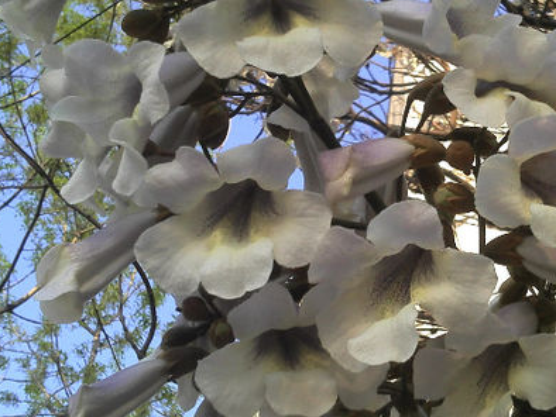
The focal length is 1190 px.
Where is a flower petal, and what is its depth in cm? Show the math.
Position in the image: (258, 164)
Endpoints: (218, 164), (295, 162)
Size in pixels = √((295 − 218)² + (164 − 162)²) = 77 px
True size ≈ 2.5 cm
Depth = focal length × true size / size in pixels = 1190 × 2.5 / 77 = 38.6 cm
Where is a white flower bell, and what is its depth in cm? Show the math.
Position in the image: (86, 266)
Endpoints: (41, 307), (153, 210)
Size in pixels = √((153 − 41)² + (307 − 210)²) = 148 px
True size ≈ 5.1 cm
Depth = focal length × true size / size in pixels = 1190 × 5.1 / 148 = 41.0 cm
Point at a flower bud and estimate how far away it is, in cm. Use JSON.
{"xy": [115, 397], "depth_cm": 42.2}
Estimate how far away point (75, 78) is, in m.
0.398
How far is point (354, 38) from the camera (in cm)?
38.8
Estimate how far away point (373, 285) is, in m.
0.384
